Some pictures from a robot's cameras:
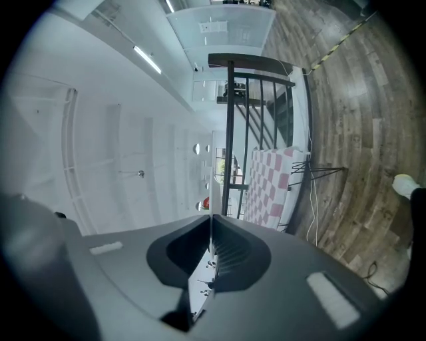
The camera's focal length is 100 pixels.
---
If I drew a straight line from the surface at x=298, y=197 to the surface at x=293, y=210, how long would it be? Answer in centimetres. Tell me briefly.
It's about 23 cm.

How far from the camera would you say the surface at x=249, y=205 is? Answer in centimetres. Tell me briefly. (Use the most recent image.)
The camera is 105 cm from the surface at x=249, y=205.

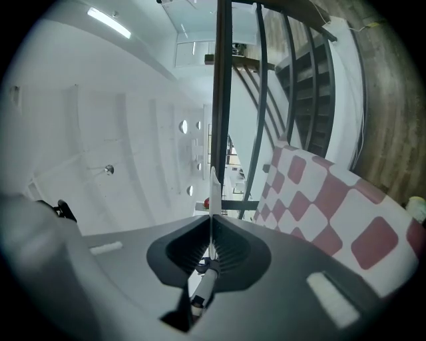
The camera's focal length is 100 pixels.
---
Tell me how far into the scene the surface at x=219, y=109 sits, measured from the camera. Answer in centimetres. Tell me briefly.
I'd say 44 cm.

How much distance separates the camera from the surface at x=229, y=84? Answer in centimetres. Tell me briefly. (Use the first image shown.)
It's roughly 106 cm from the lens.

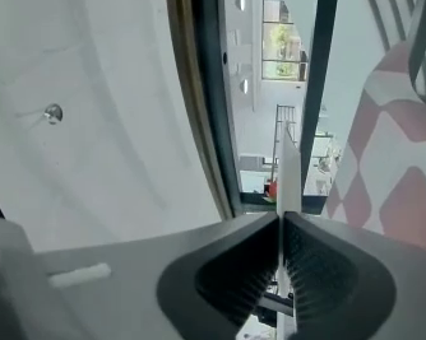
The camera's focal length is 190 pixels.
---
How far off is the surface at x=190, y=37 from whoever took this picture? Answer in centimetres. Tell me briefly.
About 28 cm.

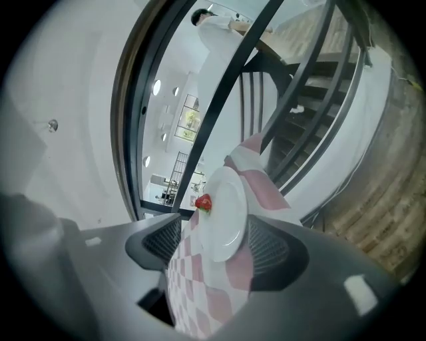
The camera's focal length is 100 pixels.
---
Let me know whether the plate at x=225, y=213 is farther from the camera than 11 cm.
Yes

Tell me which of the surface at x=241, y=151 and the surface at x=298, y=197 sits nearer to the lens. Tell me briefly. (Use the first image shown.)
The surface at x=298, y=197, by the look of it.

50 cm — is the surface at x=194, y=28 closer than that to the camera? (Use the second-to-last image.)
Yes

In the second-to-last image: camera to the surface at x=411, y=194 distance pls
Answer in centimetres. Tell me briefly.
That's 10 cm.

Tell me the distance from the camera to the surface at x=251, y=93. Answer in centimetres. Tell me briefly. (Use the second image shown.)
About 159 cm.

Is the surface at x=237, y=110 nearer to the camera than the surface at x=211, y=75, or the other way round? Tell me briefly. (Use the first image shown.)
The surface at x=237, y=110 is closer.

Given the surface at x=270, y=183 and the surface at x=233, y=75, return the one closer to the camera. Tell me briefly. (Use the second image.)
I'd say the surface at x=270, y=183.

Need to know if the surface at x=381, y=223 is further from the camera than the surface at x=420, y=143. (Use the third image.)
Yes

